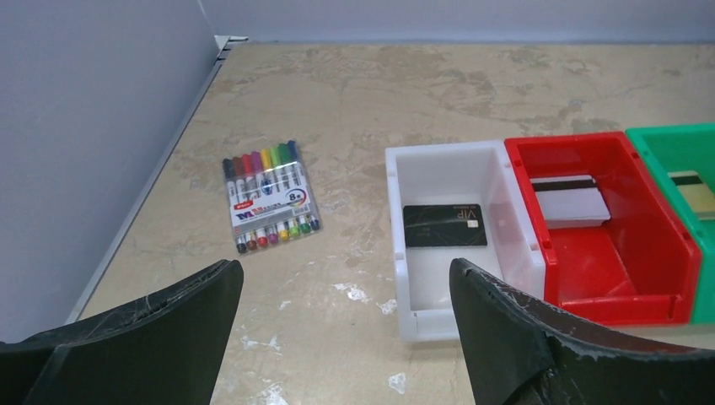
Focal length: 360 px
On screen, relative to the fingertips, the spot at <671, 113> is higher.
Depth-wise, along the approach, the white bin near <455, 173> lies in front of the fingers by 0.205 meters.
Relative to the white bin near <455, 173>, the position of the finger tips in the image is lower.
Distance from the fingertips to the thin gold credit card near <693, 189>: 0.441 meters.
